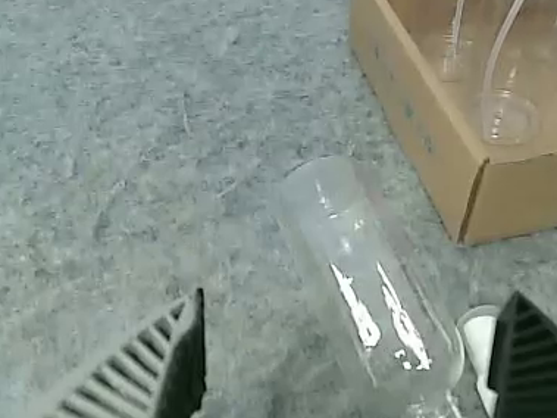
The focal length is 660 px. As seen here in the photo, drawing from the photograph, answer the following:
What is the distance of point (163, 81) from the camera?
15.86 inches

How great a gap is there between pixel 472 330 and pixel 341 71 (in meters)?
0.189

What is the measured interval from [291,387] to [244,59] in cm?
22.4

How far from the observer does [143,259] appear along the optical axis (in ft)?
1.024

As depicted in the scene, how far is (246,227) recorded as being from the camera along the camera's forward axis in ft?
1.049

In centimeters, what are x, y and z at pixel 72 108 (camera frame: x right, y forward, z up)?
(-12.2, 39.2, 6.0)

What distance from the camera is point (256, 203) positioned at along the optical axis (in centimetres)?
33.0

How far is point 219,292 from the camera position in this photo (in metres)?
0.294

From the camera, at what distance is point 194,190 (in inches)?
13.41

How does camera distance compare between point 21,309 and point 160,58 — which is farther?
point 160,58

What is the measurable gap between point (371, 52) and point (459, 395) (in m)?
0.201

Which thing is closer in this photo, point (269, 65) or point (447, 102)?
point (447, 102)

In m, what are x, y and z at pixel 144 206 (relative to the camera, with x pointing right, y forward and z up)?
(-0.068, 0.337, 0.001)

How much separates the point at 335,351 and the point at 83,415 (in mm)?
189

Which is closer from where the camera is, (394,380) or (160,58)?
(394,380)

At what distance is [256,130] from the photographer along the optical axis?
0.368 m

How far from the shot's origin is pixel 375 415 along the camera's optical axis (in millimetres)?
251
